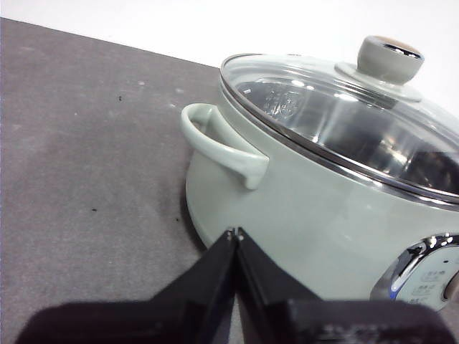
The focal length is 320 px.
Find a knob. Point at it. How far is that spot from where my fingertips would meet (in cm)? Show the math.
Where the fingertips would meet: pixel (234, 238), depth ≈ 13.3 cm
Knob: pixel (386, 59), depth ≈ 23.3 cm
Forward = object depth - fingertip depth = 23.3 - 13.3 = 10.0 cm
Right of the fingertips ≈ 10.8 cm
Down from the fingertips ≈ -10.7 cm
Distance = √(forward² + right² + down²) = √(10.0² + 10.8² + (-10.7)²) = 18.2 cm
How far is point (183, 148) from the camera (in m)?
0.41
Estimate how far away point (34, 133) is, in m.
0.35
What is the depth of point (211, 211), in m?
0.25
